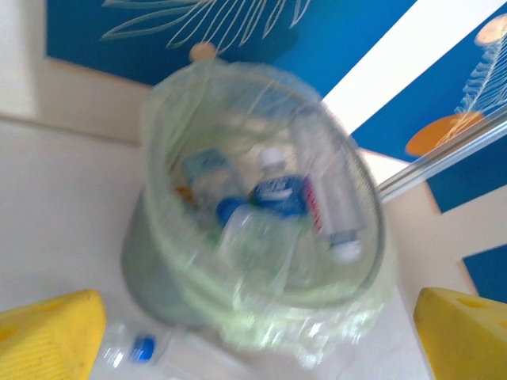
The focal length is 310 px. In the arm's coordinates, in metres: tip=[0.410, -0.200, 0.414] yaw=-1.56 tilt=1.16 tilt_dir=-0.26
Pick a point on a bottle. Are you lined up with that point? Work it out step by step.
Bottle: at (279, 193)
Where the gripper would land if it went straight down: below the picture
Error right in the picture ~ 0.116 m
Error up in the picture ~ 0.172 m
Picture right, in the arm's axes = (cos(yaw), sin(yaw)) = (cos(-1.56), sin(-1.56)) = (0.011, -1.000)
Picture up, in the arm's axes = (-sin(yaw), cos(yaw)) = (1.000, 0.011)
Move = error right * picture right + error up * picture up = 0.116 * (0.011, -1.000) + 0.172 * (1.000, 0.011) = (0.173, -0.114) m
Target = tip + move = (0.410, -0.200) + (0.173, -0.114) = (0.583, -0.314) m
Length of the move = sqrt(0.173**2 + (-0.114)**2) = 0.207 m
Lined up (within 0.02 m)? 0.207 >= 0.02, so no
